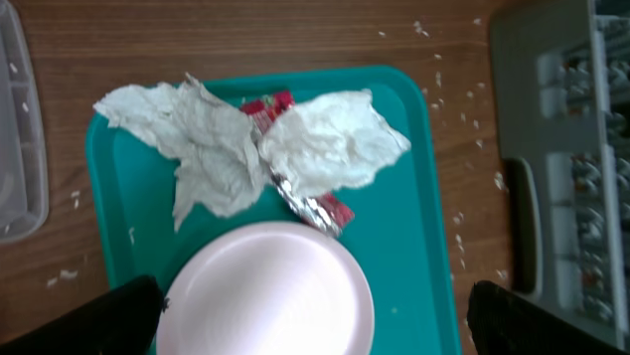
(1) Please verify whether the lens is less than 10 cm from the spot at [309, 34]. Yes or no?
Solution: no
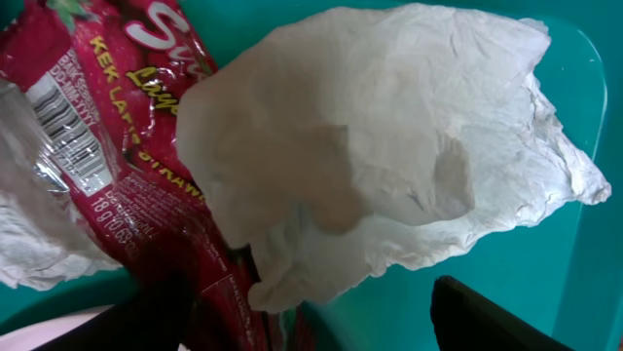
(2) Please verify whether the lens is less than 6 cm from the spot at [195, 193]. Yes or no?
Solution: no
